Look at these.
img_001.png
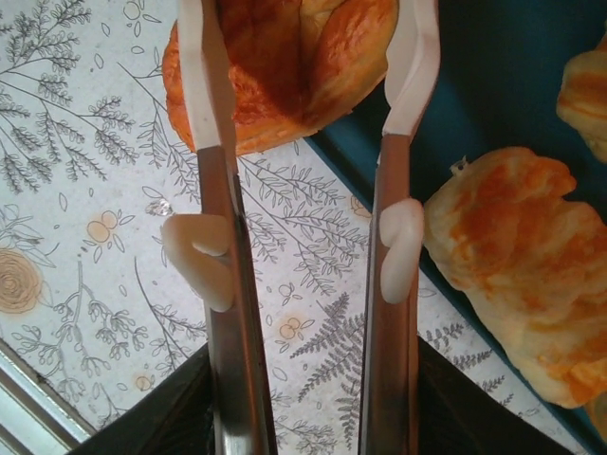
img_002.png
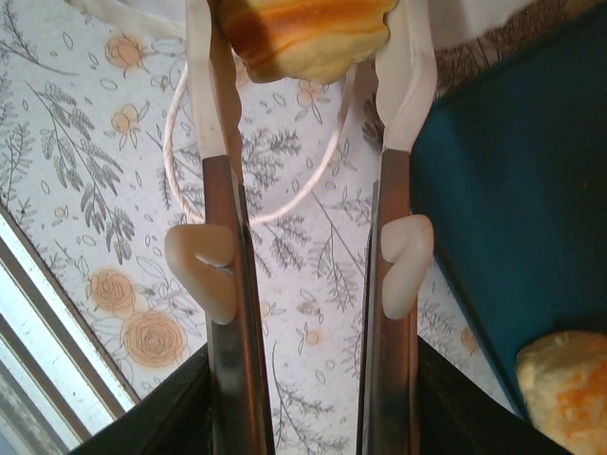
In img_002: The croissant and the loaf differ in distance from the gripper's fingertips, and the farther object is the loaf.
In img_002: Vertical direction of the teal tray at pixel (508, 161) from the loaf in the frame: up
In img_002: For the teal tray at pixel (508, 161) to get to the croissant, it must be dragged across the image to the left.
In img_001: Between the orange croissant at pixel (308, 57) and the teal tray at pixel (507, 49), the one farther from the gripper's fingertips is the teal tray.
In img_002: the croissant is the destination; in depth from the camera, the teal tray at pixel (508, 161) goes closer
